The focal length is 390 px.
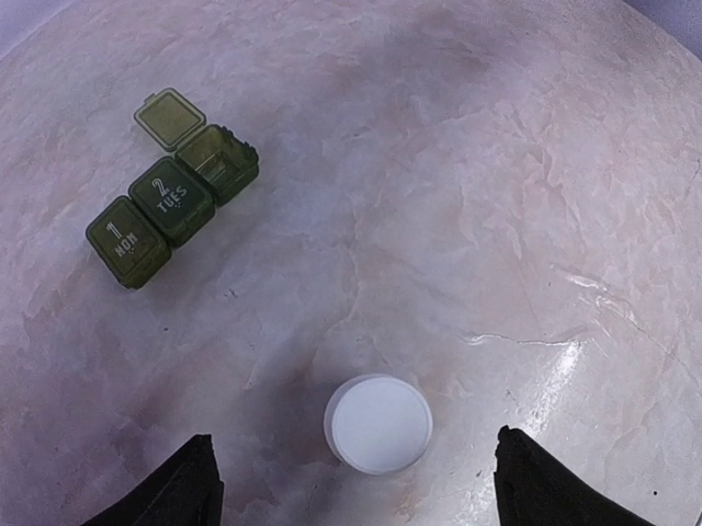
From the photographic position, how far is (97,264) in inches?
6.87

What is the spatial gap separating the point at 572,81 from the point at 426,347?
236 mm

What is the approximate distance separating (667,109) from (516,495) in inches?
13.94

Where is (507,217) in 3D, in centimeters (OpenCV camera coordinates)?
(8.2, -2.4, 19.3)

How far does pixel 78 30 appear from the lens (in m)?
0.257

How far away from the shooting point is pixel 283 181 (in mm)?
196

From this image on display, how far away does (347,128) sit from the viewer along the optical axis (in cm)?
21.0

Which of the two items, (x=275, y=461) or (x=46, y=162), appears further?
(x=46, y=162)

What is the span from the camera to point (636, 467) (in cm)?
14.4

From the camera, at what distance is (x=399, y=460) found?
97 mm

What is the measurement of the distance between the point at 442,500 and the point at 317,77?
243mm

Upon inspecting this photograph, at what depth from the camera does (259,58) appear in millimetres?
232

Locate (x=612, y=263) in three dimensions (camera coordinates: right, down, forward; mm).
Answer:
(148, 0, 187)

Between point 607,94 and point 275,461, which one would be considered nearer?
point 275,461

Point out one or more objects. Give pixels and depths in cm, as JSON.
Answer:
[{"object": "white-capped pill bottle", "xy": [377, 424], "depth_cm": 10.0}]

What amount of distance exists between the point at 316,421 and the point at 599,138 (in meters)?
0.250

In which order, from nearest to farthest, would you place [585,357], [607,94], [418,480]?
[418,480]
[585,357]
[607,94]

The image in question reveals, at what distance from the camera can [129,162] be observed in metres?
0.198
